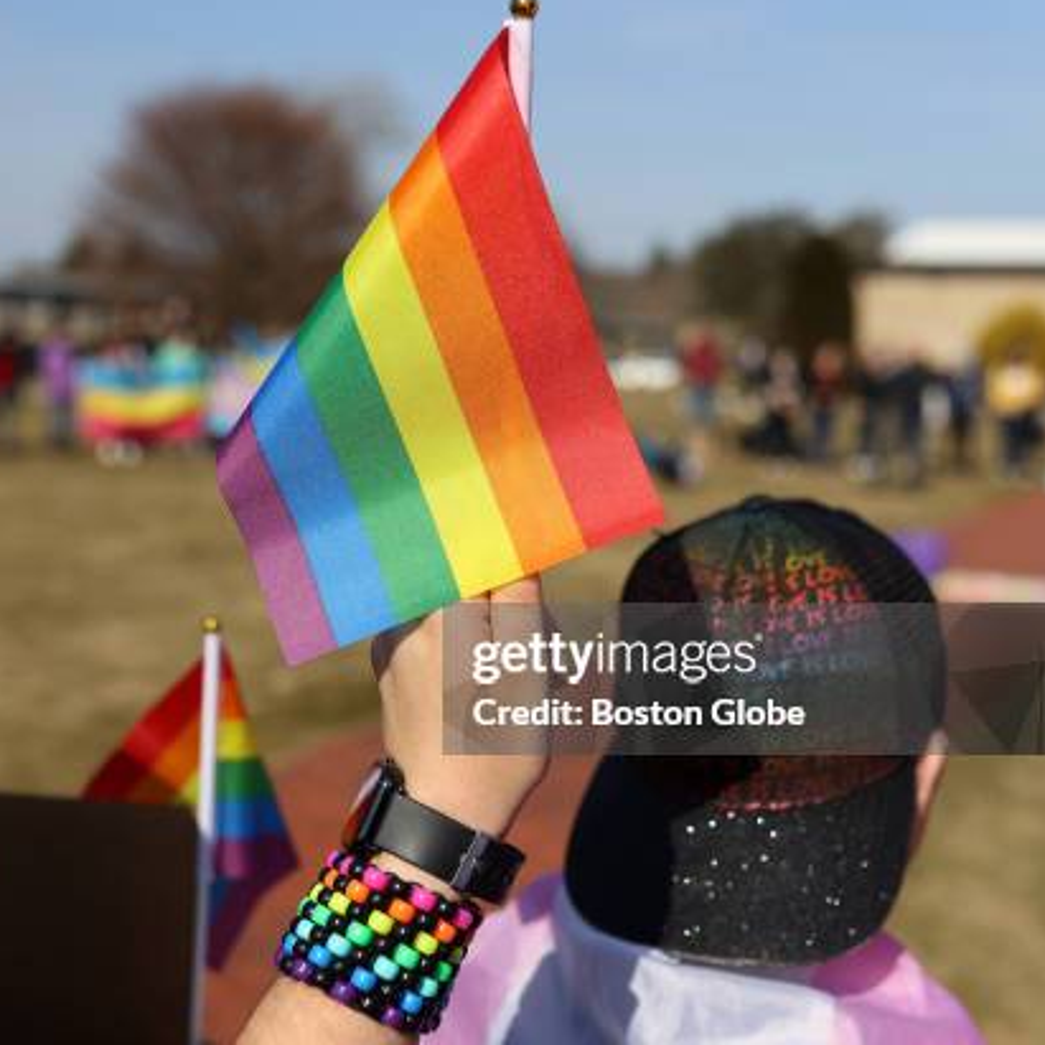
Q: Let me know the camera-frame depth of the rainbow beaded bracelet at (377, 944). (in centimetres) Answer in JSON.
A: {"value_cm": 86.8}
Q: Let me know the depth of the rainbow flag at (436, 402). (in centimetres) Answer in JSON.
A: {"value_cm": 93.7}
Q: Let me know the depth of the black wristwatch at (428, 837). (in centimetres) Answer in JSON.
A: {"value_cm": 87.6}
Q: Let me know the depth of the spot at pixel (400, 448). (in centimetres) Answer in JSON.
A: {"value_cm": 94.5}
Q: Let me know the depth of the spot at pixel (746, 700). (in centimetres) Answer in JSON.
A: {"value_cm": 102.1}
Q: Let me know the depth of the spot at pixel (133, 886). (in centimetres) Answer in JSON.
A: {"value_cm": 132.0}
